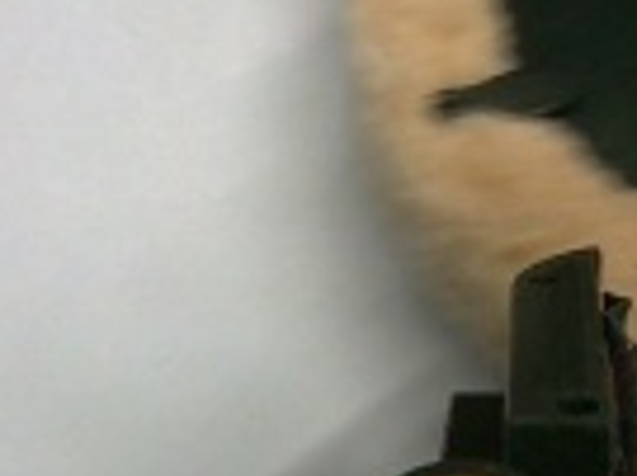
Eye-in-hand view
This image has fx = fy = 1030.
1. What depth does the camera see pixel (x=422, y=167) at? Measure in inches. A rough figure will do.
5 in.
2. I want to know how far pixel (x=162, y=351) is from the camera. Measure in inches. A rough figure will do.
6 in.
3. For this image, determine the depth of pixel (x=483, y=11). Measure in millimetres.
161 mm.
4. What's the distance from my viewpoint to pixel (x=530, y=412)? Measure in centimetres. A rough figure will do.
8 cm.
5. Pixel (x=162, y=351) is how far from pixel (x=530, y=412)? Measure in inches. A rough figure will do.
3 in.
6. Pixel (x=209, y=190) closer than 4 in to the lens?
No.
